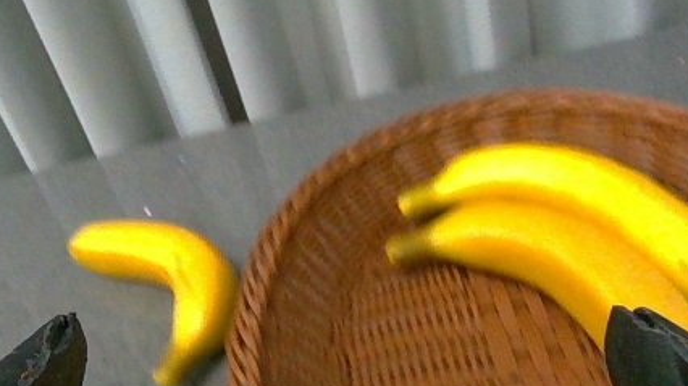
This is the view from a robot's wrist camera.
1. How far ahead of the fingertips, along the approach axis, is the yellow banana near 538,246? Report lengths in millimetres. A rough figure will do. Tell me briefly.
173 mm forward.
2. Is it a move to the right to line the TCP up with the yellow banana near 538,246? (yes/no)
Yes
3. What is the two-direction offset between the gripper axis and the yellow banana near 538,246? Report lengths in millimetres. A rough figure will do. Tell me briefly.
It's 118 mm right and 109 mm down.
